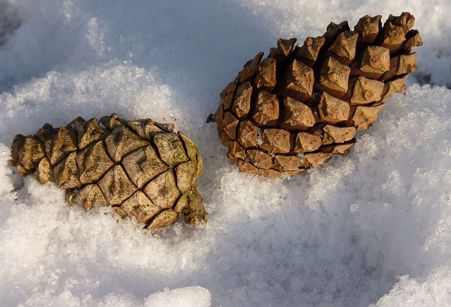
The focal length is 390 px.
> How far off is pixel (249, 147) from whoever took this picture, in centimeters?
9.9
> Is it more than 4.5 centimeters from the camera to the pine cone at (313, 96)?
Yes
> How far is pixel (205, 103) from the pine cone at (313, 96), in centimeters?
3.6
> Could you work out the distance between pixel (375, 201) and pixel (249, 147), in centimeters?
3.8
